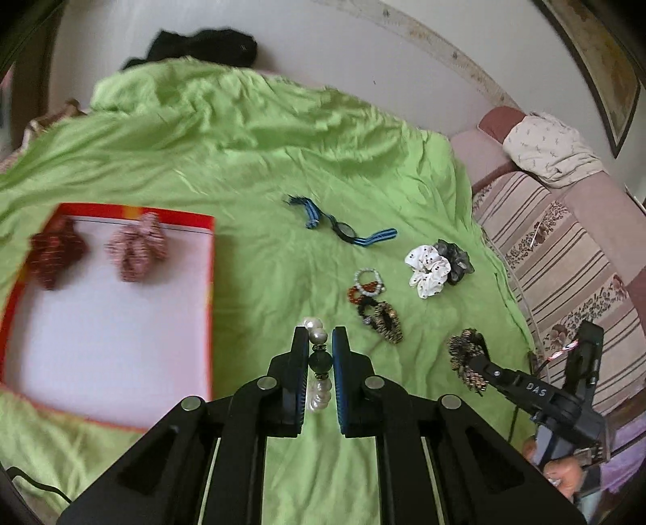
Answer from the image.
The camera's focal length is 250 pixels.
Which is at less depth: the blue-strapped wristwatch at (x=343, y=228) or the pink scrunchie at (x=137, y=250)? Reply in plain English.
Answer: Out of the blue-strapped wristwatch at (x=343, y=228) and the pink scrunchie at (x=137, y=250), closest to the camera is the pink scrunchie.
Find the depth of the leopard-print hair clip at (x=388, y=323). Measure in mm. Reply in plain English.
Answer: Along the camera's viewing axis, the leopard-print hair clip at (x=388, y=323) is 328 mm out.
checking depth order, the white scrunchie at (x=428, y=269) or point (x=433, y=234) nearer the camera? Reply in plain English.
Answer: The nearer to the camera, of the white scrunchie at (x=428, y=269) and point (x=433, y=234), is the white scrunchie at (x=428, y=269).
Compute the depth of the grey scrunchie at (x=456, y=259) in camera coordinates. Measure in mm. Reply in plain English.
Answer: Along the camera's viewing axis, the grey scrunchie at (x=456, y=259) is 448 mm out.
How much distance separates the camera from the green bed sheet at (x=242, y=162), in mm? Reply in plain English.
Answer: The camera is separated from the green bed sheet at (x=242, y=162) by 443 mm.
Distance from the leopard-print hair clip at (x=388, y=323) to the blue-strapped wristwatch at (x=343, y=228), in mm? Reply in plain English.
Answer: The Euclidean distance from the blue-strapped wristwatch at (x=343, y=228) to the leopard-print hair clip at (x=388, y=323) measures 190 mm.
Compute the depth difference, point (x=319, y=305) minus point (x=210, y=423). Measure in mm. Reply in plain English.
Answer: The depth gap between point (x=210, y=423) and the farther point (x=319, y=305) is 254 mm.
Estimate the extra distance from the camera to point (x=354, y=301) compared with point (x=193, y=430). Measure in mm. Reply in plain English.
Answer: Point (x=354, y=301) sits deeper in the scene than point (x=193, y=430), by 292 mm.
